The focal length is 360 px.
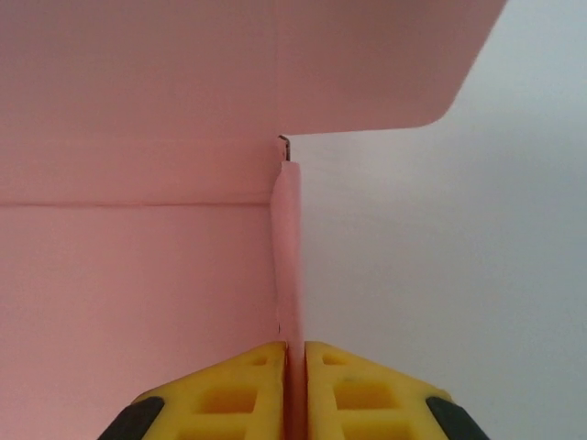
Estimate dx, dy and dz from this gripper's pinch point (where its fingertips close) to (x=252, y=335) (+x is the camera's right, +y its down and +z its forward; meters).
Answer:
(-0.016, 0.004, 0.030)

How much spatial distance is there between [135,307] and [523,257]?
142 millimetres

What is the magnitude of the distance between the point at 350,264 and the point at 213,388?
0.070 metres

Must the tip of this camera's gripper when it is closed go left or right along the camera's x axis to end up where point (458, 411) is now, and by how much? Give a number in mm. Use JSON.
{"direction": "right", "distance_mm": 27}

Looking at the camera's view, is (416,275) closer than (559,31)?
Yes

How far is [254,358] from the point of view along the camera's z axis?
0.080 meters

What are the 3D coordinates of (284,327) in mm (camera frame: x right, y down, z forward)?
(-3, 36, 119)

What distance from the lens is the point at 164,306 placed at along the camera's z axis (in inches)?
4.95

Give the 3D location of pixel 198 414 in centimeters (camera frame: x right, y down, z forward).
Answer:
(-1.6, 3.3, 6.0)

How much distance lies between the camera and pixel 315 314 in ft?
0.402

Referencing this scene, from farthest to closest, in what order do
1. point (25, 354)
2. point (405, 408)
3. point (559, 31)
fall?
point (559, 31), point (25, 354), point (405, 408)

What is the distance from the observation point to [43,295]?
0.125 metres

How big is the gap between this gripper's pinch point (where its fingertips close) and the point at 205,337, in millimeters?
44

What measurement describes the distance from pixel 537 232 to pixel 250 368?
0.392 feet

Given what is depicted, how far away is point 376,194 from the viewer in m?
0.132

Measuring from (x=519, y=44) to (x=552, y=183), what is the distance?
2.40 inches

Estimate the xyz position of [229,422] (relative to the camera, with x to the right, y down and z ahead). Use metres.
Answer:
(-0.011, 0.033, 0.058)

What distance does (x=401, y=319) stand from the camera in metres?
0.125

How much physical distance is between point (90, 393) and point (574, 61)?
226 millimetres

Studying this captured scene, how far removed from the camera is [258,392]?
67mm

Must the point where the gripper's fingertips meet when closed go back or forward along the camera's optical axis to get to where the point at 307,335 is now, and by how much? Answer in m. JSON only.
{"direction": "forward", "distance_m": 0.028}

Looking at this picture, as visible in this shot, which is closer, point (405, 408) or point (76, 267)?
point (405, 408)

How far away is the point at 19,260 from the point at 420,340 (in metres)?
0.145

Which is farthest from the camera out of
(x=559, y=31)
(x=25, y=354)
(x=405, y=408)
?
(x=559, y=31)

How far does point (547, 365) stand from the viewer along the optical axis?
0.125m

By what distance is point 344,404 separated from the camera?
7.1 cm

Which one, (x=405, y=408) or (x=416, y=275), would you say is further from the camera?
(x=416, y=275)
